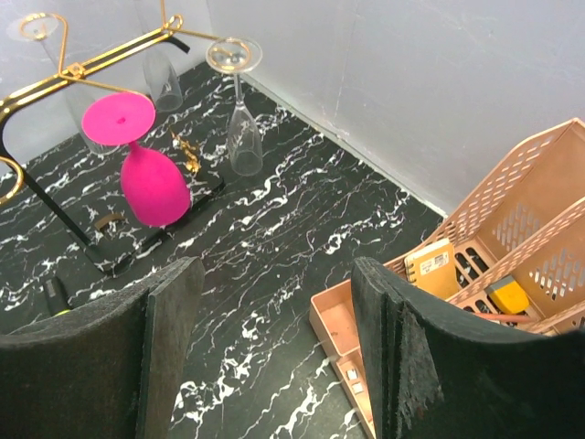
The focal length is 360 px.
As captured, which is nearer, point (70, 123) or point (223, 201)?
point (223, 201)

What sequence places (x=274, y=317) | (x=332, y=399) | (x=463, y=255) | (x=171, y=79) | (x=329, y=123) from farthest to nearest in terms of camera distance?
(x=329, y=123), (x=171, y=79), (x=463, y=255), (x=274, y=317), (x=332, y=399)

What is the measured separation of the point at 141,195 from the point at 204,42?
0.60m

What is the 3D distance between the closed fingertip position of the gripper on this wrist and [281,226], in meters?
0.49

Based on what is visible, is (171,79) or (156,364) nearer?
(156,364)

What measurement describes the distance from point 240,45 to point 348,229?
339 millimetres

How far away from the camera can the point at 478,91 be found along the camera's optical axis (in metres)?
0.50

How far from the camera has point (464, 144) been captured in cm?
56.1

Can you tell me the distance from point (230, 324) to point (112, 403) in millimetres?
484

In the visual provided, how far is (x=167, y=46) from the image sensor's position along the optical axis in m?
0.82

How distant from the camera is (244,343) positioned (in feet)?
1.74

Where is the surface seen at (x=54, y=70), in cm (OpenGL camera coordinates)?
(-46.2, 29.4, -68.7)

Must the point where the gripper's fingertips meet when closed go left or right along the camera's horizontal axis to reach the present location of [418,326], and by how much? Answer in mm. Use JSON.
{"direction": "right", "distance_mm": 37}

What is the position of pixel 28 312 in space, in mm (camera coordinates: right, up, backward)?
(-414, -140, -556)

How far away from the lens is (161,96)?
0.65 meters

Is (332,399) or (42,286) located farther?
(42,286)

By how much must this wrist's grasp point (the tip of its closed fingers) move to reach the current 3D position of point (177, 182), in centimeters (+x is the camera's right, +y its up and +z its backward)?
(-14.4, 7.0, -32.5)

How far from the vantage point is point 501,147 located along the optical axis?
522 mm

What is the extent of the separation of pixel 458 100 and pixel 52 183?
0.73 meters

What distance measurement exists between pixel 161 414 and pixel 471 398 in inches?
3.63

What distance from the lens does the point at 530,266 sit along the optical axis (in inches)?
20.32

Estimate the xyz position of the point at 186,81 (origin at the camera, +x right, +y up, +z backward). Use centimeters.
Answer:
(-25.0, 33.2, -84.2)

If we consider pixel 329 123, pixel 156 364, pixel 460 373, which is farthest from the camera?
pixel 329 123

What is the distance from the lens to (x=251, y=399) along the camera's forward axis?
492 mm

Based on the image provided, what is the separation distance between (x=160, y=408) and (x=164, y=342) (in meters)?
0.02

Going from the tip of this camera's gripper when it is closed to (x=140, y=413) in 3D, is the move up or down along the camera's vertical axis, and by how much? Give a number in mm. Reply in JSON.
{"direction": "down", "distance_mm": 34}

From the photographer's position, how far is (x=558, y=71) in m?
0.42
